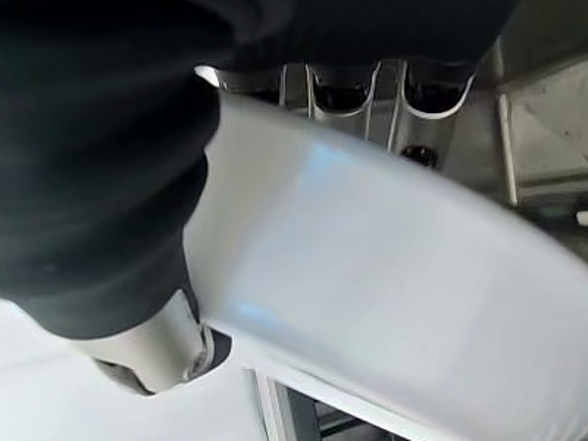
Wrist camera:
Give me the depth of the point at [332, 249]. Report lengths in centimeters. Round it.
9 centimeters.

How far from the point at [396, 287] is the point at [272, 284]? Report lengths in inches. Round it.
1 inch.

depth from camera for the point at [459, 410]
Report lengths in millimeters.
91 millimeters.

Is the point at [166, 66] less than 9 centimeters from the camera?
Yes.

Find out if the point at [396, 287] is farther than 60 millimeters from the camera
Yes.

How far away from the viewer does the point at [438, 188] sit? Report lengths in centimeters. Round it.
9 centimeters.

